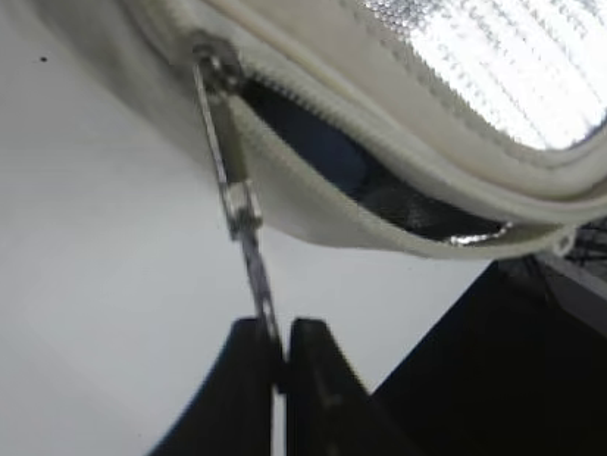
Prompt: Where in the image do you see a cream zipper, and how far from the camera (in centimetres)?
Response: (409, 169), 13 cm

